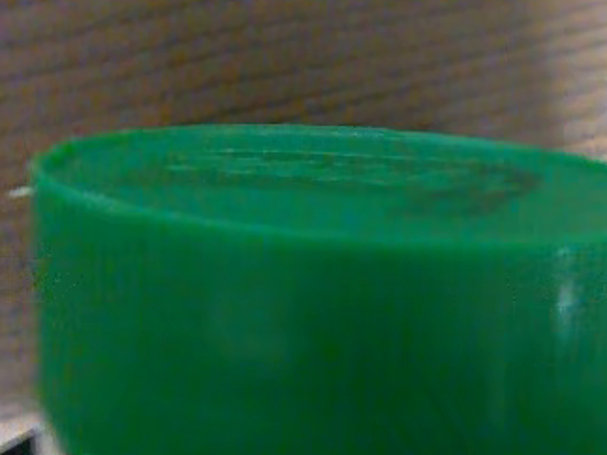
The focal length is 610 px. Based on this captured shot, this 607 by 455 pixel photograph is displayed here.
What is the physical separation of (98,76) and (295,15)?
0.03 meters

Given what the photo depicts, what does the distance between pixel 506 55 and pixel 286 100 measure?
3.7cm

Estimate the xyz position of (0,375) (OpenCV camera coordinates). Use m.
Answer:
(-0.048, 0.024, 0.105)

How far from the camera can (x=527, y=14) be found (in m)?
0.10

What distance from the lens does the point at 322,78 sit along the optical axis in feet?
0.32

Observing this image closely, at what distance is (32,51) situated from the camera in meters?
0.09

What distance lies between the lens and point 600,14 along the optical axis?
98mm

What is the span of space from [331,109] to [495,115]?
2.8 centimetres

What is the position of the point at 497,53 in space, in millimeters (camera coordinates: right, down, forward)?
(32, -29, 98)

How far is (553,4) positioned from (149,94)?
67 mm

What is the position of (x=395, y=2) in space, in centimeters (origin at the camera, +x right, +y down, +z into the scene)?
(1.5, -3.5, 9.5)

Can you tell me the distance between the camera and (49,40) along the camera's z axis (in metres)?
0.09

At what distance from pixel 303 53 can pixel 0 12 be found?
0.04 meters

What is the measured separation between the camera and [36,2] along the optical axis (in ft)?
0.30

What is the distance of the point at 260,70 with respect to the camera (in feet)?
0.31

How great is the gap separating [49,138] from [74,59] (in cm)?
1.2

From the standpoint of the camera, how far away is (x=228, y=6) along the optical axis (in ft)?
0.30

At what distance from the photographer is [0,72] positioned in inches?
3.64
